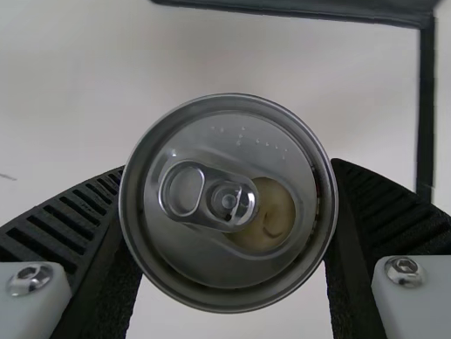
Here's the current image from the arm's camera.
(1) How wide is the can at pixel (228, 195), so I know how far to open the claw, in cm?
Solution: 5.6
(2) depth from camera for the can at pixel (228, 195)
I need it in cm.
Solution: 8.4
